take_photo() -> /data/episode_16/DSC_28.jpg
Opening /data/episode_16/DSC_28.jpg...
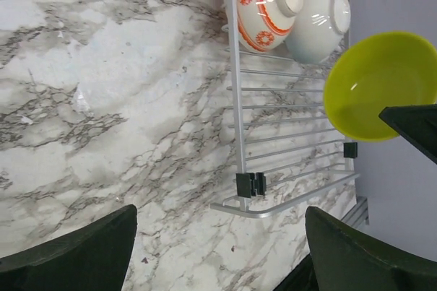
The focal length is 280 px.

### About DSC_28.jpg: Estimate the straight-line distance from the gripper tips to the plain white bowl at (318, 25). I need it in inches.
Estimated at 14.2in.

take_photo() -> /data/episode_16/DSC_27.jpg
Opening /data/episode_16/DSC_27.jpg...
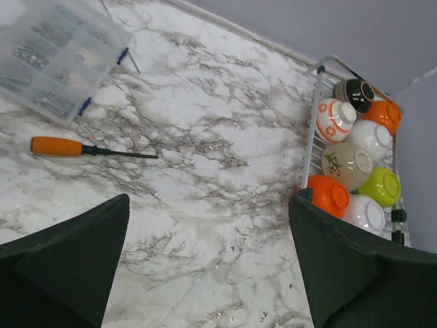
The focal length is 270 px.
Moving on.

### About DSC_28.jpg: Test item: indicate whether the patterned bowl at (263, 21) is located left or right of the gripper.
Looks like right.

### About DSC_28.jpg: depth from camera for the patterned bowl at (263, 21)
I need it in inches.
That's 13.1in.

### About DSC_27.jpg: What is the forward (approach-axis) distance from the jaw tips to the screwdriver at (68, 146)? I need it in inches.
Roughly 7.5in ahead of the tips.

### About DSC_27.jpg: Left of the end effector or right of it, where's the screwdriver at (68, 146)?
I'm going with left.

